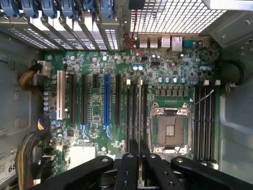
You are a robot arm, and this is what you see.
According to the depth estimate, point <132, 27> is 22.6 cm from the camera.
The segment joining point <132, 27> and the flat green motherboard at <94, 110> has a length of 15.5 cm.
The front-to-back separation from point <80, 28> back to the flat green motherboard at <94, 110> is 9.6 cm.
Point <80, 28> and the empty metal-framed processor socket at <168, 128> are 21.7 cm apart.
